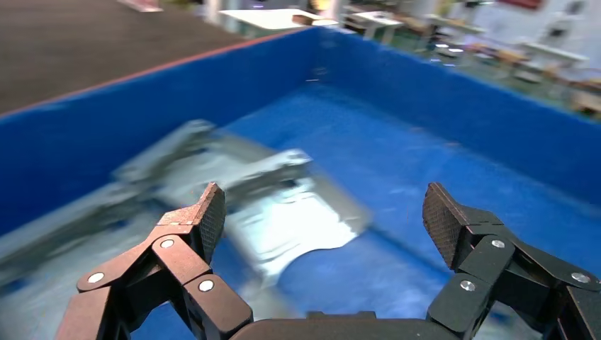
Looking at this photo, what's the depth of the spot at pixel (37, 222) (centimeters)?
23.7cm.

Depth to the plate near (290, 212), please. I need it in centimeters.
30.6cm.

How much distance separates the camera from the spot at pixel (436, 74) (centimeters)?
41.6cm.

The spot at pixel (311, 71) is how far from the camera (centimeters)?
53.3cm.

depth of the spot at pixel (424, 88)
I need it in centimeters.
43.4cm.

